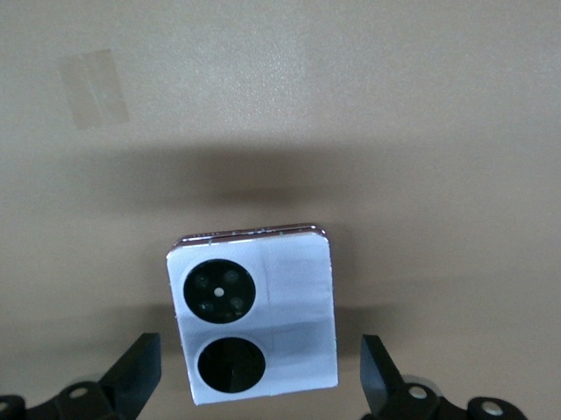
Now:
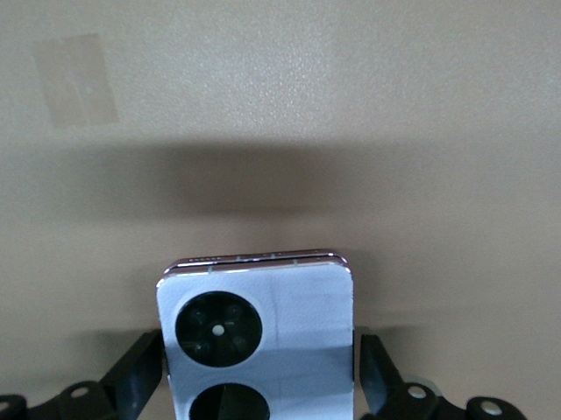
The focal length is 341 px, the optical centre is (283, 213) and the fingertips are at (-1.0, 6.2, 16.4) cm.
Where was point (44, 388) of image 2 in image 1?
[74, 356]
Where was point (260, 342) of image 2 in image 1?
[254, 301]
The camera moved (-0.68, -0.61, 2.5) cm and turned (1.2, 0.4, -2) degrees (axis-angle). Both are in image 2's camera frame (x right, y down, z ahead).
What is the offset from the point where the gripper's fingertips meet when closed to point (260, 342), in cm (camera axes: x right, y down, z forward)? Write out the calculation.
Same point in image 1: (254, 301)
Lens distortion: small
With the camera's turn undone = (254, 301) rotated by (-1.2, -0.4, 2) degrees = (248, 308)
Shift in y = 308 - 342 = -34 px
Pixels from centre = 308 - 213 = 95 px
Depth = (focal length * move down - pixels from centre * move ahead) / shift = (341 * (-0.61) - 95 * 2.5) / (-34) = (-208.01 - 237.5) / (-34) = -445.51 / (-34) = 13.1 cm
Right of the camera = (x - centre x) * depth / focal length = (260 - 283) * 13.1 / 341 = -0.9 cm
Down from the camera = (y - centre y) * depth / focal length = (342 - 213) * 13.1 / 341 = 5.0 cm
From the fingertips = (right, down, depth) - fingertips = (-0.9, 5.0, 13.1) - (-1.0, 6.2, 16.4) = (0.1, -1.2, -3.3) cm
Between the fingers? maybe
